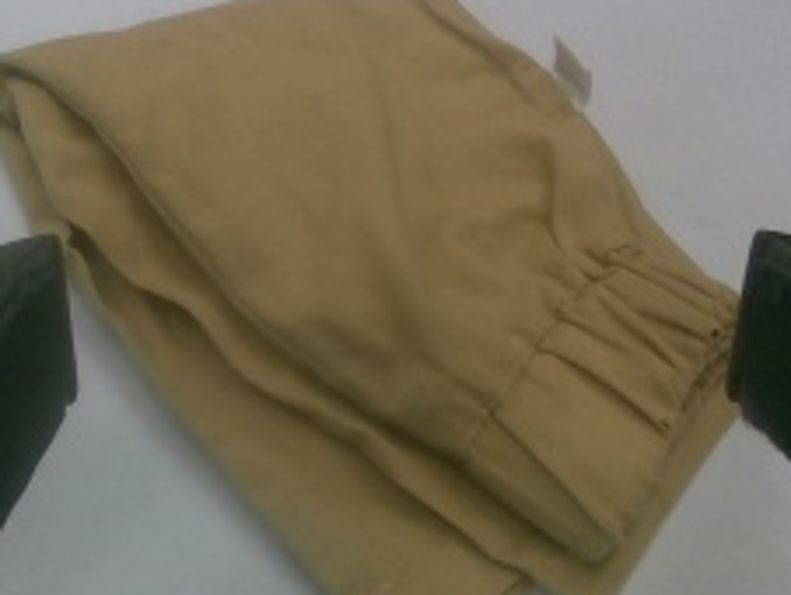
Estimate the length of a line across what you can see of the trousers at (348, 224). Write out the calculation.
Physical size ~ 21.8 cm
Opposite edges: (178, 19), (633, 569)
Size in the image = sqrt((633 - 178)**2 + (569 - 19)**2) = 714 px
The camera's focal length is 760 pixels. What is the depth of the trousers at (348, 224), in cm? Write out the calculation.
Depth = focal length * physical size / size in the image = 760 * 21.8 / 714 = 23.2 cm
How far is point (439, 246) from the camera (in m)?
0.216
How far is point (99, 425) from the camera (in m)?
0.192
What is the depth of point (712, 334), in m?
0.190
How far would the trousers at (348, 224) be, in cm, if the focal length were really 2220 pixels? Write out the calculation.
Depth = focal length * physical size / size in the image = 2220 * 21.8 / 714 = 67.8 cm
